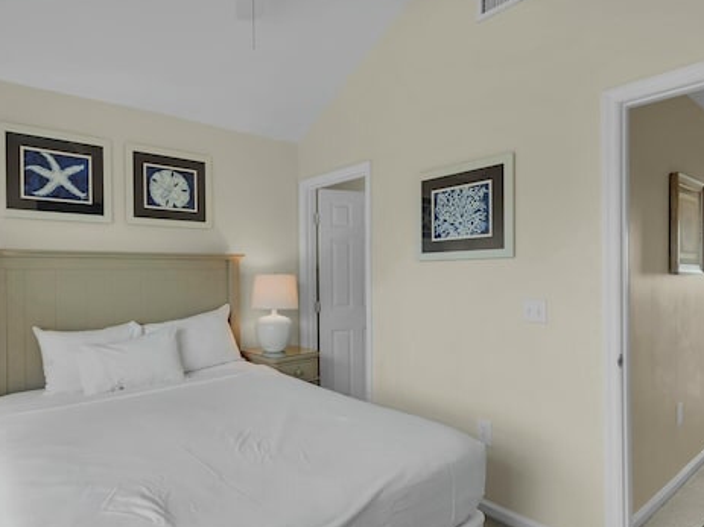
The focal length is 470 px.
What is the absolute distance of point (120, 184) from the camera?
9.90 feet

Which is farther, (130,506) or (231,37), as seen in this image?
(231,37)

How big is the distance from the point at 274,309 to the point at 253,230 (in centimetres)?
71

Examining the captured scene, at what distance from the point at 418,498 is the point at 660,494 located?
6.89ft

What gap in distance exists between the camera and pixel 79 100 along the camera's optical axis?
286 cm

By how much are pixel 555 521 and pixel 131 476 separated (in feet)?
6.78

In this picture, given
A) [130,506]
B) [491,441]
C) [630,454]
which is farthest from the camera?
[491,441]

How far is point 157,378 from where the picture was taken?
8.29 feet

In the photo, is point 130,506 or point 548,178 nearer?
point 130,506

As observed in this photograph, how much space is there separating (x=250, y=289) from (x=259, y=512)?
8.42ft

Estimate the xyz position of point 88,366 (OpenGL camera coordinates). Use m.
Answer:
(-1.42, -0.56, -2.35)

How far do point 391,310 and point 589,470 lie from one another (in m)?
1.41

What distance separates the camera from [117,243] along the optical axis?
9.80 ft

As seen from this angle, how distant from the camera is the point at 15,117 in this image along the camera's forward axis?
2.60 m

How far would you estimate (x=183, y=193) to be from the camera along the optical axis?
130 inches

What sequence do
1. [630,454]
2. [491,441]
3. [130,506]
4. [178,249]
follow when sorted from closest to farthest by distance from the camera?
[130,506] → [630,454] → [491,441] → [178,249]

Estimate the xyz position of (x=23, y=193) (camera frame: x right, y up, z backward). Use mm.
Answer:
(-1984, 424, -2608)

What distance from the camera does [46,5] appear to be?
2.33 meters

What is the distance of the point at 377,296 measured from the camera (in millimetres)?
3321

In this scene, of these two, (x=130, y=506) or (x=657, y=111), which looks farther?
(x=657, y=111)

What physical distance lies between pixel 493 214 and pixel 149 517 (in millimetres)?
2200

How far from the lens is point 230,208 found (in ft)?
11.8

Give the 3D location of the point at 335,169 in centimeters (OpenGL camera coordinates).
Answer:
(-15, 74, -368)
